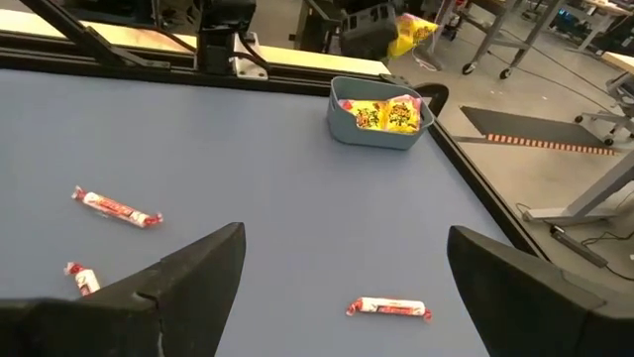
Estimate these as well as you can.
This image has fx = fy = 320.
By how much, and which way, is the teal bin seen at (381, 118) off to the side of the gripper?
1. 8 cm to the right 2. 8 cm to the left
1. 8 cm to the right
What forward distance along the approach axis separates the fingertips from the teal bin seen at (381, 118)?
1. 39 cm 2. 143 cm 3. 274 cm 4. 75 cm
1. 39 cm
